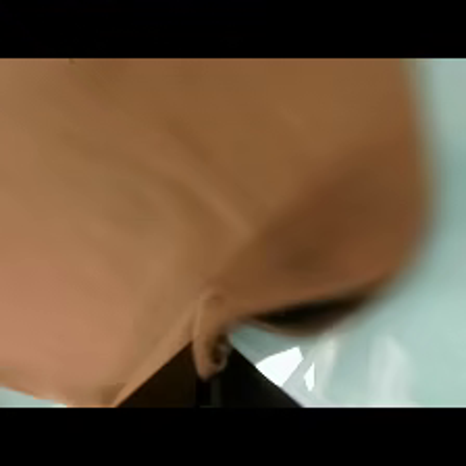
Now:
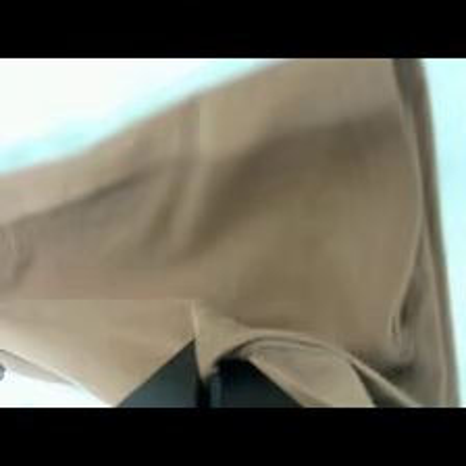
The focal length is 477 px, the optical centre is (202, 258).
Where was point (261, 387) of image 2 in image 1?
on the gripper
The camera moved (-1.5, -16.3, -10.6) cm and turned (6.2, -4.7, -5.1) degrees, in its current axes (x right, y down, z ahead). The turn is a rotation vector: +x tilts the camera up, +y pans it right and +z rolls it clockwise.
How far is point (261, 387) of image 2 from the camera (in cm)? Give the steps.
Same point in image 1: it moves with the camera, so can't triangulate
Estimated depth ≈ 14.2 cm
